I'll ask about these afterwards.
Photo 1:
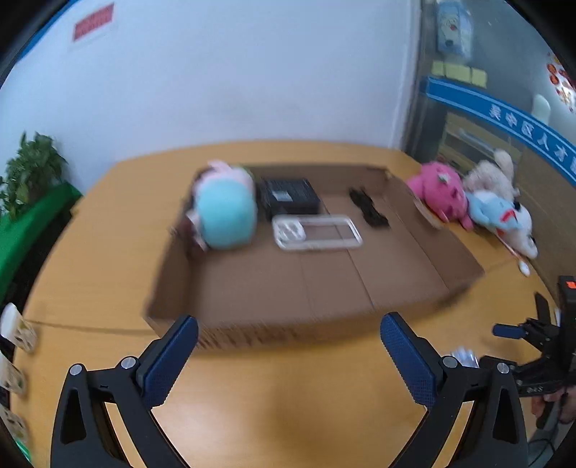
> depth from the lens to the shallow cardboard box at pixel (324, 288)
318 mm
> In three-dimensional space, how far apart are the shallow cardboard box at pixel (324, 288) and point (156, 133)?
845 mm
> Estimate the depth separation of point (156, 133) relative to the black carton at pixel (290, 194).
255 mm
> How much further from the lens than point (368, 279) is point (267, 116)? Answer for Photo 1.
426 mm
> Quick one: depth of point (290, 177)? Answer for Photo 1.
447 mm
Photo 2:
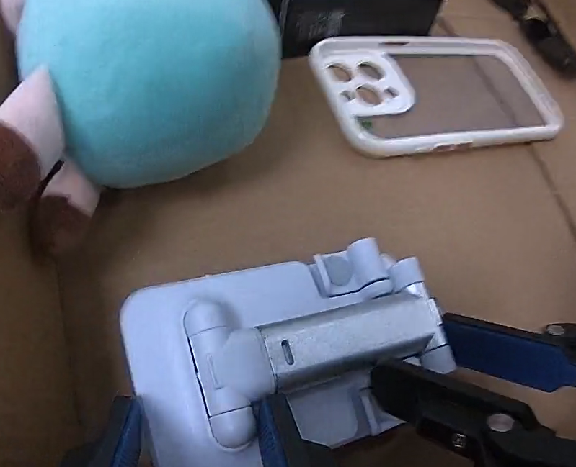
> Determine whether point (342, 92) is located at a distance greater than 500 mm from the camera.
No
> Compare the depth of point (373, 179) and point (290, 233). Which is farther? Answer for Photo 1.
Point (373, 179)
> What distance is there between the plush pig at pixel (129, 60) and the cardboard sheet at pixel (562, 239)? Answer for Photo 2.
212 mm
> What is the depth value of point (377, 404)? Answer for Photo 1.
196 mm
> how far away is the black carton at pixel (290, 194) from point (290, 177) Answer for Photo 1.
57 mm
